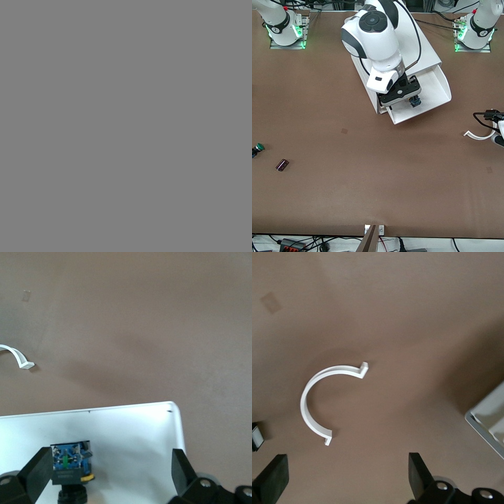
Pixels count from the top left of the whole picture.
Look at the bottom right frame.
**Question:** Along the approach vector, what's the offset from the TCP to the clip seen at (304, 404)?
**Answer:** 10 in

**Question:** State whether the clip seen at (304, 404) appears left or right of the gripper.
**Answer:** Left

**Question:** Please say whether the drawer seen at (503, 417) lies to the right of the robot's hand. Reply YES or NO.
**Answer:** YES

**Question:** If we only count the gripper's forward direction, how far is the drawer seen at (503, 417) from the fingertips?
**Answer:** 9 in

